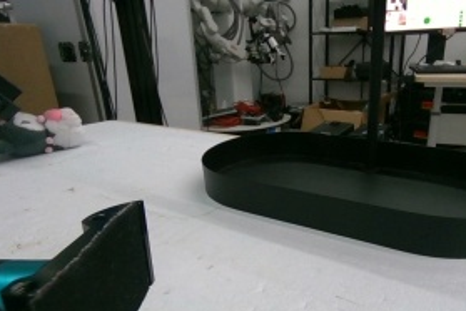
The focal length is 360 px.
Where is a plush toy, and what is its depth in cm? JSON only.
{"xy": [32, 136], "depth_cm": 47.5}
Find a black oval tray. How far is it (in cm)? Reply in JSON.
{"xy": [443, 184], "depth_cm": 34.8}
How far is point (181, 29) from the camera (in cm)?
237.3
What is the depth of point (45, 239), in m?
0.275
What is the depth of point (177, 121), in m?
2.539
